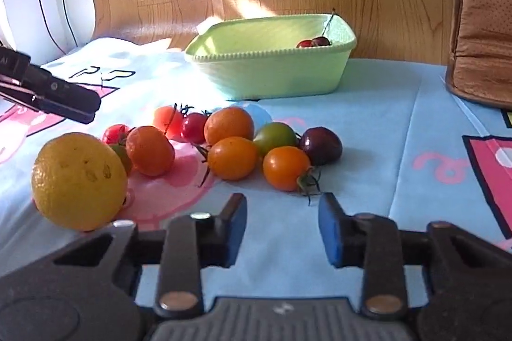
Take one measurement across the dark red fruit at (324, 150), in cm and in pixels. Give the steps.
Real size ≈ 2.8 cm
Opposite edges: (309, 129), (333, 162)
Apparent size = sqrt((333 - 309)^2 + (162 - 129)^2) = 41 px
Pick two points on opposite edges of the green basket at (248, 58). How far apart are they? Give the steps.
Real size ≈ 15.2 cm
Opposite edges: (192, 63), (350, 51)
Apparent size = sqrt((350 - 192)^2 + (63 - 51)^2) = 158 px
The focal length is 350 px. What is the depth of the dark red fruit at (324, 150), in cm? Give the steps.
Depth = focal length * real size / apparent size = 350 * 2.8 / 41 = 23.9 cm
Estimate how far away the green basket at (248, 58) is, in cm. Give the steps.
Depth = focal length * real size / apparent size = 350 * 15.2 / 158 = 33.7 cm
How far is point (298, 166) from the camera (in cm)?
21.4
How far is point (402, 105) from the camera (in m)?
0.31
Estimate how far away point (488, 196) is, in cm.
18.9
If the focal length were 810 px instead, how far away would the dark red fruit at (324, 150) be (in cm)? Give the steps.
Depth = focal length * real size / apparent size = 810 * 2.8 / 41 = 55.3 cm
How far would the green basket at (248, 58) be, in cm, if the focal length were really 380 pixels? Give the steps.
Depth = focal length * real size / apparent size = 380 * 15.2 / 158 = 36.6 cm
